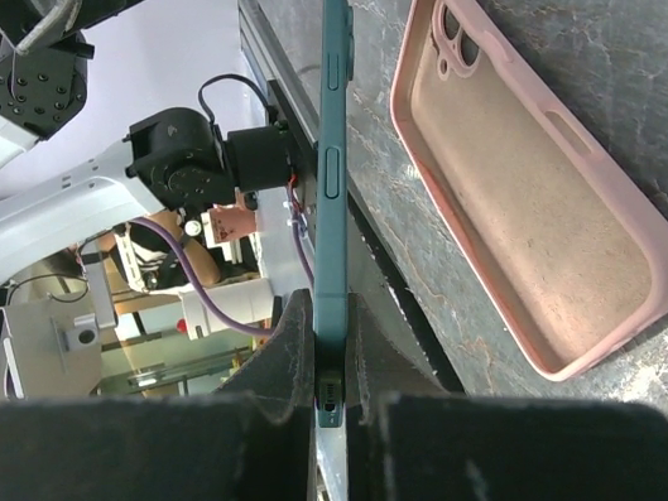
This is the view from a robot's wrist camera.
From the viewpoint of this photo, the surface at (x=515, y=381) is 21.2 cm away.
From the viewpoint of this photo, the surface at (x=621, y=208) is 12.7 cm away.
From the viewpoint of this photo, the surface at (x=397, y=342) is 34.1 cm away.
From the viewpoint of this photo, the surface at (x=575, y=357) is 16.9 cm away.
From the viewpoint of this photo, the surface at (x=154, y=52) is 69.8 cm away.
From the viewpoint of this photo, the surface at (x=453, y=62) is 19.8 cm away.
